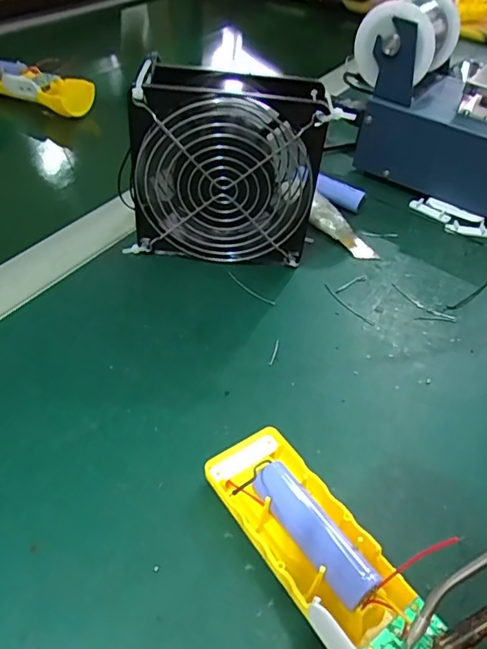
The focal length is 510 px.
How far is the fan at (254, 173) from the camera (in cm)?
35.0
